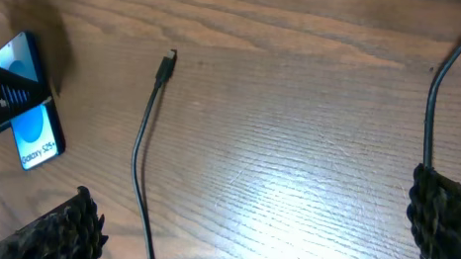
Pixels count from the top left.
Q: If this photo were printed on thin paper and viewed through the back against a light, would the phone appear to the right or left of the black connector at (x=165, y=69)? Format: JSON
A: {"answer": "right"}
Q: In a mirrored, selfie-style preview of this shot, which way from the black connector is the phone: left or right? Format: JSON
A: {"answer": "right"}
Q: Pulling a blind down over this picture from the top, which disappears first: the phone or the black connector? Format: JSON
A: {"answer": "the black connector"}
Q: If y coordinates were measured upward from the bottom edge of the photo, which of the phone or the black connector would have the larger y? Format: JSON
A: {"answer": "the black connector"}
